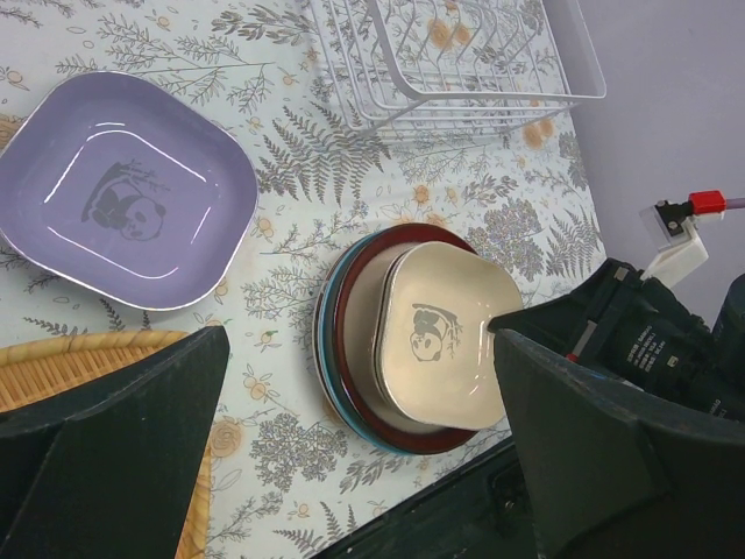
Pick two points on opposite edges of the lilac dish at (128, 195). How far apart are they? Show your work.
Physical size ≈ 14.2 cm
Edge pixels: (79, 282), (171, 97)
Apparent size = √((171 - 79)² + (282 - 97)²) = 207 px
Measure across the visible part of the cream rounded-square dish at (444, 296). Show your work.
Physical size ≈ 14.7 cm
Edge pixels: (432, 423), (461, 249)
Apparent size = √((461 - 432)² + (423 - 249)²) = 176 px
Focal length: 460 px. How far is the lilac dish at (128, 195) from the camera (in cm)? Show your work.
Distance = focal length × physical size / apparent size = 460 × 14.2 / 207 = 31.6 cm
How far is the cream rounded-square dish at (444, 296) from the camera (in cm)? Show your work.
Distance = focal length × physical size / apparent size = 460 × 14.7 / 176 = 38.4 cm
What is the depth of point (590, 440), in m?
0.087
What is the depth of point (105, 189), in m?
0.317
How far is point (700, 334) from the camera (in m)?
0.305
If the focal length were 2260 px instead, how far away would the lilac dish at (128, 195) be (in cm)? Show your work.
Distance = focal length × physical size / apparent size = 2260 × 14.2 / 207 = 155.0 cm
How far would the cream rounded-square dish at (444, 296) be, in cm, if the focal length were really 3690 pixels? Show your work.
Distance = focal length × physical size / apparent size = 3690 × 14.7 / 176 = 308.2 cm
